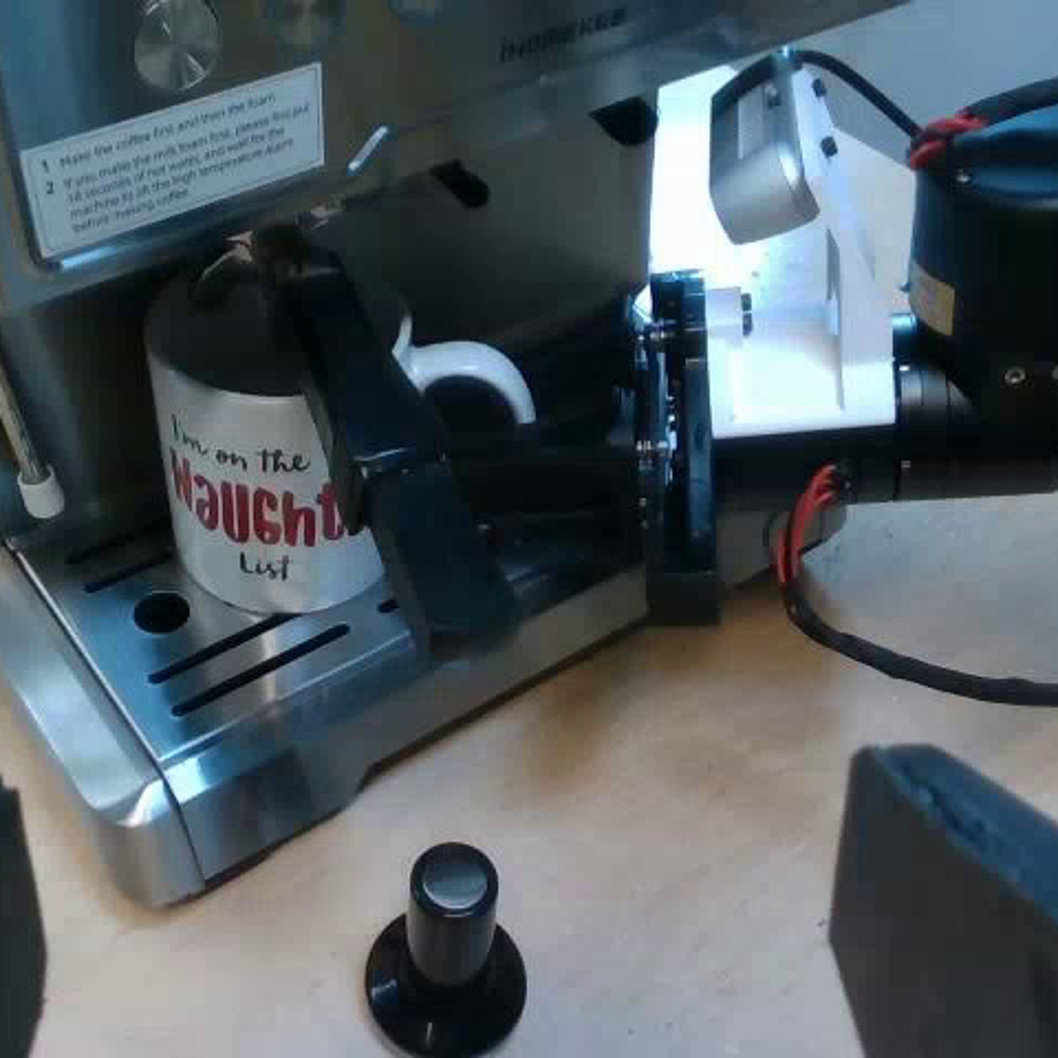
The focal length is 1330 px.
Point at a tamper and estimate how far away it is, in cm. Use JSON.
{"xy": [448, 948], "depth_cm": 37.5}
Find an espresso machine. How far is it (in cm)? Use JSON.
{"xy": [95, 265], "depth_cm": 28.4}
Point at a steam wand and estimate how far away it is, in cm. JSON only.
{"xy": [18, 419], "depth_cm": 42.0}
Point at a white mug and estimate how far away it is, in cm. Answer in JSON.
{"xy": [254, 497], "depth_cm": 40.6}
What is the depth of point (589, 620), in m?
0.481
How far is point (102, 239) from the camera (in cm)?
28.1
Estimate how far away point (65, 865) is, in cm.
44.4
